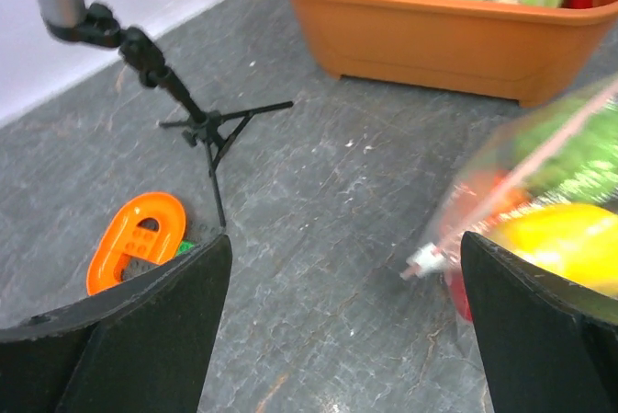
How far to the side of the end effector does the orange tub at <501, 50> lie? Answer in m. 0.157 m right
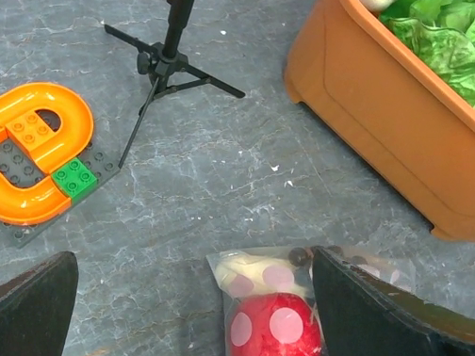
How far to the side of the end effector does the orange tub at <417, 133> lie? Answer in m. 0.228 m right
